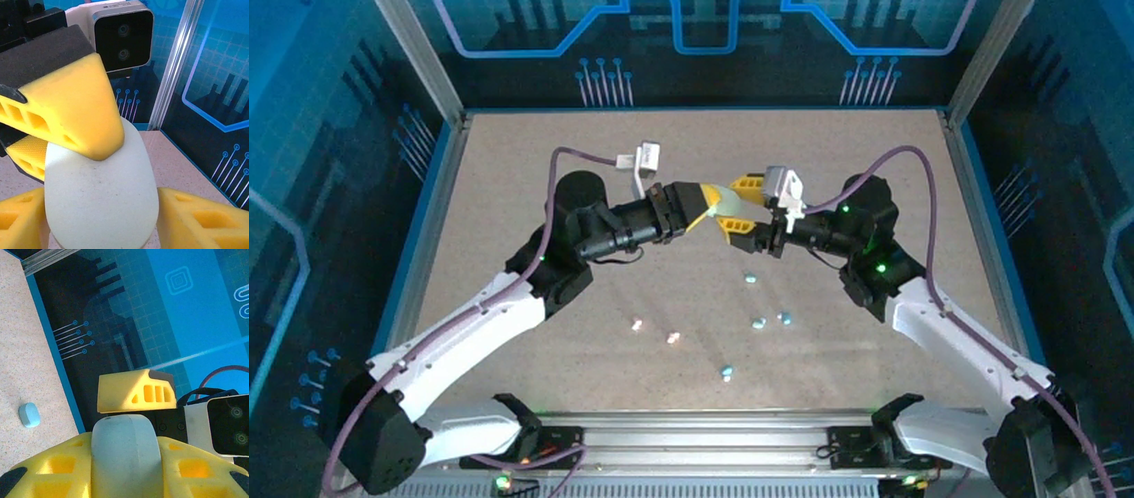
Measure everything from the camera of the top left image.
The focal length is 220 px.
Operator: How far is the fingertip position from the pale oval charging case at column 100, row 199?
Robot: approximately 0.014m
